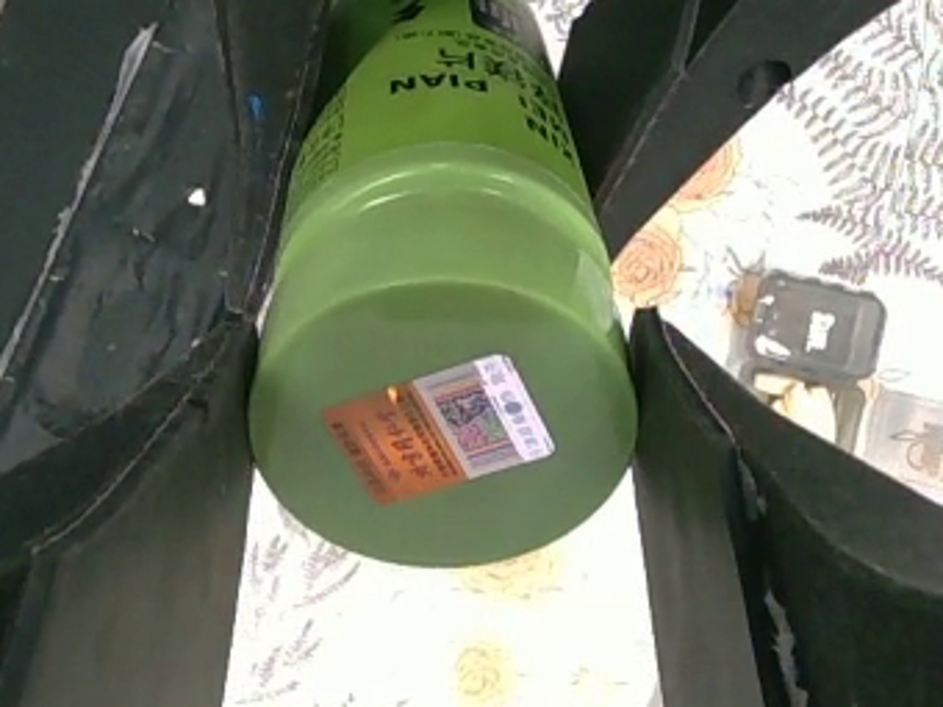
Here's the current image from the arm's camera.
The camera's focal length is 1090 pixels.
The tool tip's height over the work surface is 22.4 cm.
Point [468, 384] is 24.2 cm above the work surface.
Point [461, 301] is 24.8 cm above the work surface.
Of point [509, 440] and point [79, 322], point [79, 322] is lower.
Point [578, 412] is 23.8 cm above the work surface.
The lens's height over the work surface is 37.4 cm.
